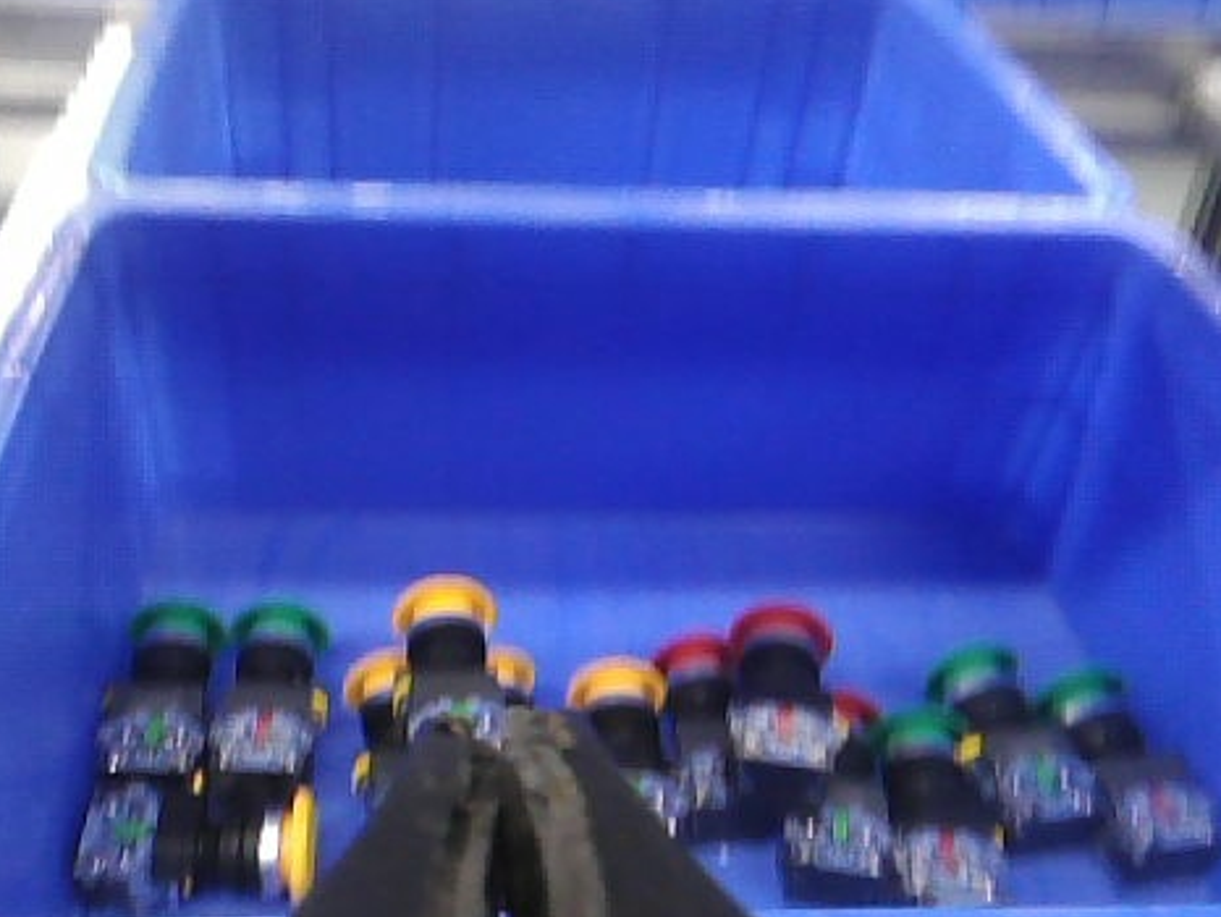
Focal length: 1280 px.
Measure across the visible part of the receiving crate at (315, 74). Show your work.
Real span ≈ 42.9 cm
Edge pixels: (133, 68), (1032, 83)
Apparent span = √((1032 - 133)² + (83 - 68)²) = 899 px
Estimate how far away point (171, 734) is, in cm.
45.4
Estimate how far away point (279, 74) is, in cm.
77.9
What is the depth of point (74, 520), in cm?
43.7
